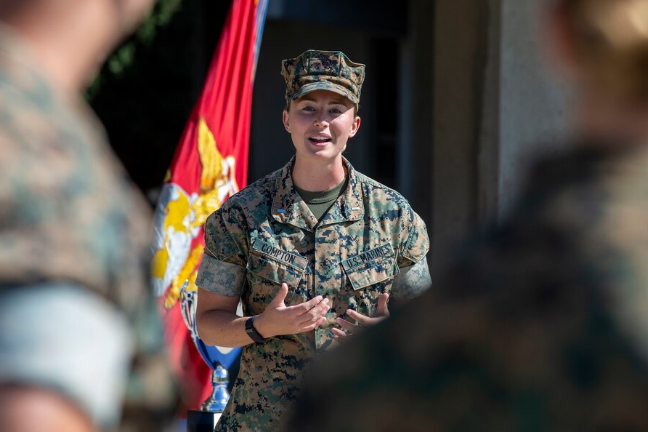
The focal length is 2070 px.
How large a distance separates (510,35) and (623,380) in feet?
35.2

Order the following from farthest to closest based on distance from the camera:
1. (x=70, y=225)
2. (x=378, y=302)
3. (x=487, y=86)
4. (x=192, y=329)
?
(x=487, y=86), (x=192, y=329), (x=378, y=302), (x=70, y=225)

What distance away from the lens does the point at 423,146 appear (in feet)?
62.6

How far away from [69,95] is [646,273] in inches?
26.0

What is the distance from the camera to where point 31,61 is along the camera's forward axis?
1983 mm

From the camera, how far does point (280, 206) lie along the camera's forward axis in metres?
6.76

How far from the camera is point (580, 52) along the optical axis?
1849 mm

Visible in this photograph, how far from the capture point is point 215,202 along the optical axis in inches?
384

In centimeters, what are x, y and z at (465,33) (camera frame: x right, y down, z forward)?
(98, -126, 1437)

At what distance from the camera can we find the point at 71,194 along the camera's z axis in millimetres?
1855

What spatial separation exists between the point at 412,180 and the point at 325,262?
12454 millimetres

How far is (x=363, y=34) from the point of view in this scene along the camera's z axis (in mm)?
19276

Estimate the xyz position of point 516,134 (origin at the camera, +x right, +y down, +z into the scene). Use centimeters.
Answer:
(114, -48, 1226)

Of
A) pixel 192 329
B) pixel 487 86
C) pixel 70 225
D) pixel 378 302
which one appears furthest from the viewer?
pixel 487 86

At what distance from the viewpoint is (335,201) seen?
270 inches

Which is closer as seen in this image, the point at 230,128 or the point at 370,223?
the point at 370,223

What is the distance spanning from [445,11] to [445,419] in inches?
510

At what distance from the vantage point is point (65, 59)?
2019 millimetres

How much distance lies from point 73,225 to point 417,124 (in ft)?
56.6

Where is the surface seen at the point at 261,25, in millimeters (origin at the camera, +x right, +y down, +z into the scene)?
(-331, -1016, 11045)

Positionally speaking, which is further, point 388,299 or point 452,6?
point 452,6

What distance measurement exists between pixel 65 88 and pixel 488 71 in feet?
38.8

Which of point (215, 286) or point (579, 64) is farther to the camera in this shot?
point (215, 286)
